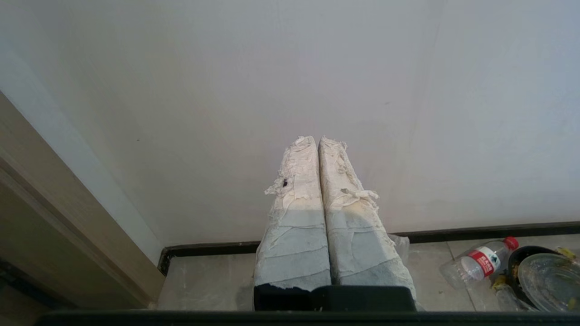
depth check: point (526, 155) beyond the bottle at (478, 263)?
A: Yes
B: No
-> B
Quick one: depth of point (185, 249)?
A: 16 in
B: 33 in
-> B
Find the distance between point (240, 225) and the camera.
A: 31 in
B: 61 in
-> A
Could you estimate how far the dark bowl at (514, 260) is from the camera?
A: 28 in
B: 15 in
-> A
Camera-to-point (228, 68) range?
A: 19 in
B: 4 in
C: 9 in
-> A
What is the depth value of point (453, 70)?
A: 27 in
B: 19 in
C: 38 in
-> B
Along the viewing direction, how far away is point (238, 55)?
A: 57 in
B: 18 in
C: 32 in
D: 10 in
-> B
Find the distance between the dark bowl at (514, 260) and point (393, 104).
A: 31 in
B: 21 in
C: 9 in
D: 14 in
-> B
